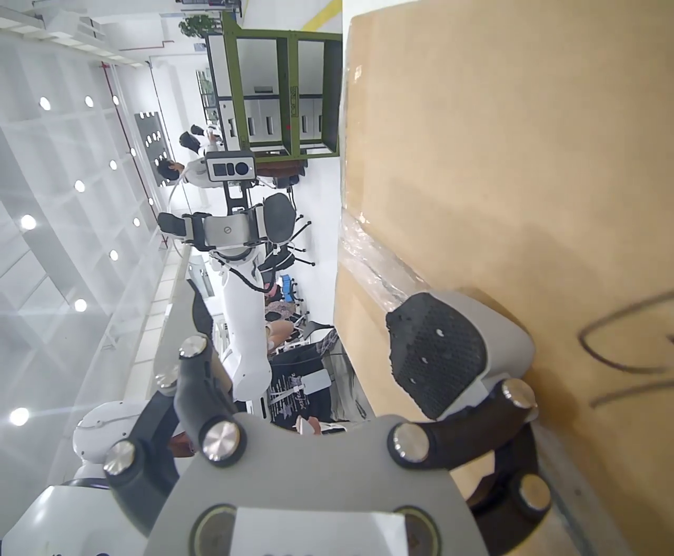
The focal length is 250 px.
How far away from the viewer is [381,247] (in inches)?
6.75

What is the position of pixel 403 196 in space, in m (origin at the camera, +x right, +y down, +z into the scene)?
(0.040, -0.041, 0.141)

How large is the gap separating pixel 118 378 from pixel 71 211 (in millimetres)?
3094

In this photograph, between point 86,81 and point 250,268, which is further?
point 86,81

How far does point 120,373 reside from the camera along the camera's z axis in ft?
14.488

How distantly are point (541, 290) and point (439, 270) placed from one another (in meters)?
0.048

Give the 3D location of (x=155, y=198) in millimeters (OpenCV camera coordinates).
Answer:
(-4474, -1813, 6118)

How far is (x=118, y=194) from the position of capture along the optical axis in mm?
5264

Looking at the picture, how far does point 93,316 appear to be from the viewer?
4.218 meters

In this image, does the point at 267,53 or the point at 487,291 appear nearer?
the point at 487,291

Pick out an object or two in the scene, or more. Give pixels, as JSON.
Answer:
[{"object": "dark pen scribble", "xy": [621, 337]}]

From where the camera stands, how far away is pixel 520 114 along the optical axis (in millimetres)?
76

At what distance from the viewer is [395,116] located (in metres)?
0.131

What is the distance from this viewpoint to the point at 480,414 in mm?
61

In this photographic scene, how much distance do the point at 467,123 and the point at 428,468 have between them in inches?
4.46

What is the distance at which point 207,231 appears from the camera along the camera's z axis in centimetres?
30.4

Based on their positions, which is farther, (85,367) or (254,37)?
(85,367)

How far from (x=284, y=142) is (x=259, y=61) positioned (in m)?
0.483
